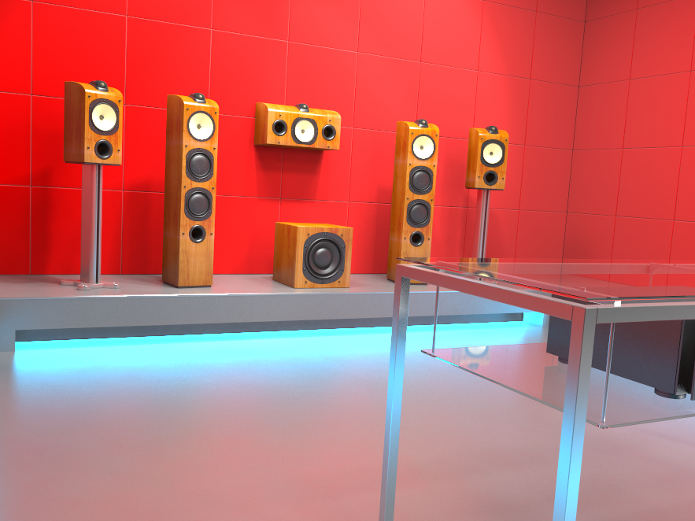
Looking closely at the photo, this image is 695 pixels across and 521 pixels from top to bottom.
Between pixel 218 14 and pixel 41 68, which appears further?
pixel 218 14

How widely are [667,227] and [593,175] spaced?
0.80m

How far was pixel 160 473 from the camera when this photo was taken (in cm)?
197

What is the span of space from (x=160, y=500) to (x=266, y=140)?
2.78 meters

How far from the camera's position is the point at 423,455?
2.24m

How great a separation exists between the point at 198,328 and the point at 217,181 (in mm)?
1031

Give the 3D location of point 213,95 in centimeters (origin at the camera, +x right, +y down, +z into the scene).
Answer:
(-82, -101, 429)

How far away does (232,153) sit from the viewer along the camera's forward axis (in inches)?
173

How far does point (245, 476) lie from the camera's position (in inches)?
78.2

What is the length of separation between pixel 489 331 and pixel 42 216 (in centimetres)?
275

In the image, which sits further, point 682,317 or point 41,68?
point 41,68

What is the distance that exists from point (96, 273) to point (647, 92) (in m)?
3.94

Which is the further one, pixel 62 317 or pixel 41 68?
pixel 41 68

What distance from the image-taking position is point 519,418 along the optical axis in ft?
8.79

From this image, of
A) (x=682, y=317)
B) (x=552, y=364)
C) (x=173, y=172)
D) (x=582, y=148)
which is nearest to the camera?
(x=682, y=317)

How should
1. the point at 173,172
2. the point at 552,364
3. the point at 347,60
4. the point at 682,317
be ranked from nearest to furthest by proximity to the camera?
the point at 682,317 < the point at 552,364 < the point at 173,172 < the point at 347,60

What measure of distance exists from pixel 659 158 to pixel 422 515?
3.95 meters

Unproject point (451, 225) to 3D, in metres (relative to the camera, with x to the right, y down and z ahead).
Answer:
(0.77, -0.26, 5.21)

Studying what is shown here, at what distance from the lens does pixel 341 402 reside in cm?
274

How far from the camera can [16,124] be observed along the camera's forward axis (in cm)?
381

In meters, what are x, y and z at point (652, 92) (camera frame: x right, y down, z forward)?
(2.16, -1.19, 5.00)

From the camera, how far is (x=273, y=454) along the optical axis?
85.1 inches

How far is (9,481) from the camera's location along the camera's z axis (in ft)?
6.09
